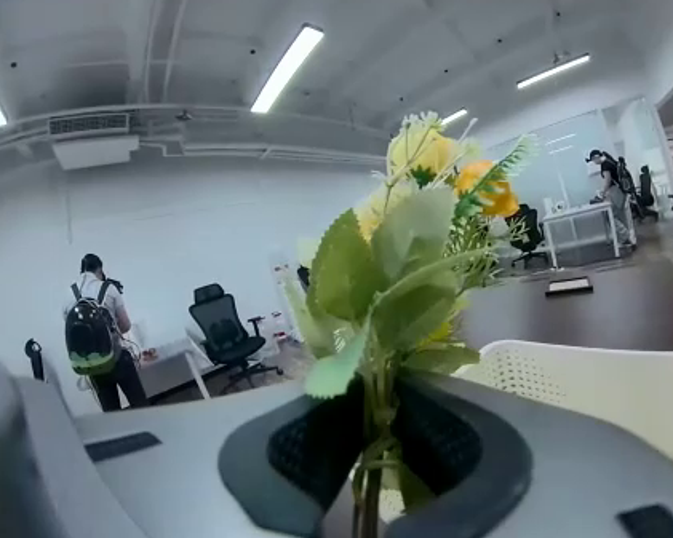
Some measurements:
**Question:** Work out how far point (294, 262) is from the flowers at (414, 217). Report lengths in m.
**Answer:** 3.91

**Question:** How far is point (478, 109) located from point (286, 251)? Report lengths in m.
**Answer:** 4.60

**Question:** Estimate depth: the flowers at (414, 217). Report lengths in m.
**Answer:** 0.10

**Question:** Estimate how far from the lens point (286, 251) is. Report lengths in m.
**Answer:** 3.91

**Question:** For point (478, 109) and point (565, 217), how much farther from the camera is the first? Report lengths in m.
**Answer:** 1.17

